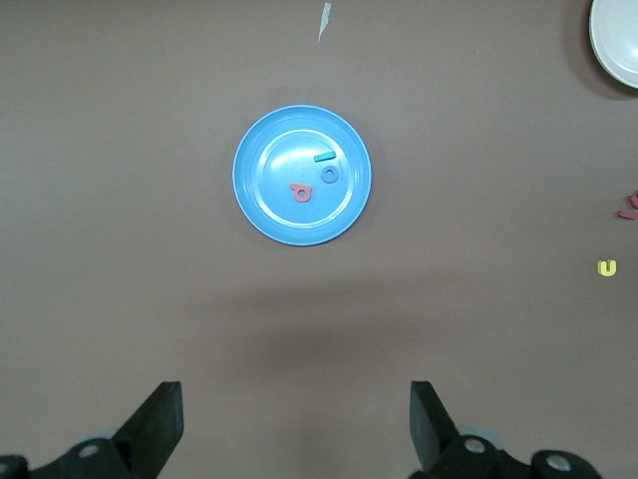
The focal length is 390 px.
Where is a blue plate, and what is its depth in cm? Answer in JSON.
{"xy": [269, 210], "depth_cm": 57.3}
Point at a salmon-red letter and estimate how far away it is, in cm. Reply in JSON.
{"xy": [301, 192], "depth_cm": 57.1}
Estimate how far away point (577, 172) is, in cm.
57.3
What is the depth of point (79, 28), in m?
0.55
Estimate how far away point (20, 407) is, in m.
0.62
